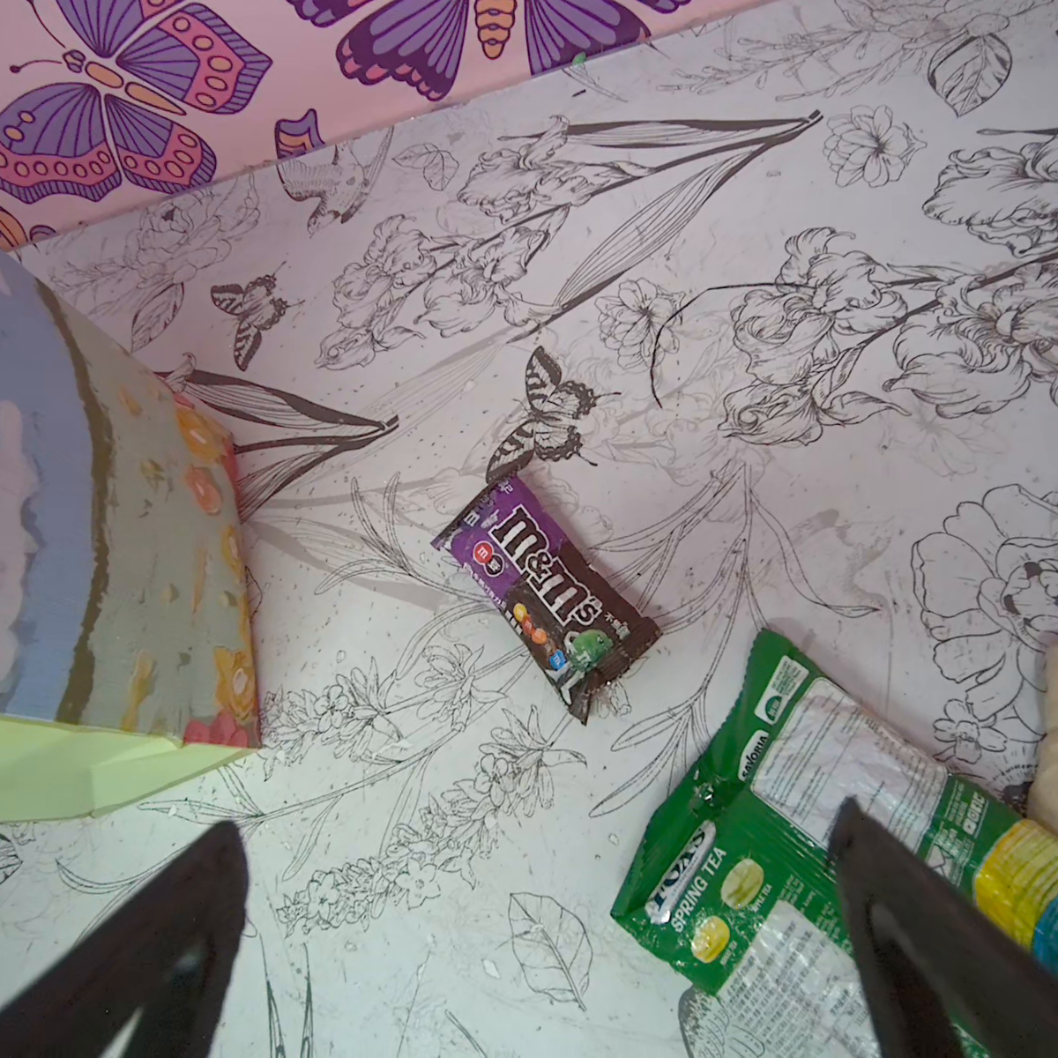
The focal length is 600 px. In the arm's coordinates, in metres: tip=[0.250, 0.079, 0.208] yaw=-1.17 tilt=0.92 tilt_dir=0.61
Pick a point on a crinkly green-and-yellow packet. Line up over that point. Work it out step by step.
Crinkly green-and-yellow packet: pixel (732, 897)
Where the gripper would land: (657, 829)
Offset right in the image ≈ 0.028 m
Offset up in the image ≈ -0.022 m
Image right, in the arm's axes = (cos(yaw), sin(yaw)) = (cos(-1.17), sin(-1.17)) = (0.390, -0.921)
Image up, in the arm's axes = (-sin(yaw), cos(yaw)) = (0.921, 0.390)
Move = offset right * image right + offset up * image up = 0.028 * (0.390, -0.921) + (-0.022) * (0.921, 0.390) = (-0.009, -0.034) m
Goal = tip + move = (0.250, 0.079) + (-0.009, -0.034) = (0.241, 0.045) m
Length of the move = sqrt((-0.009)^2 + (-0.034)^2) = 0.035 m
Lined up before moving (within 0.02 m)? 0.035 >= 0.02, so no
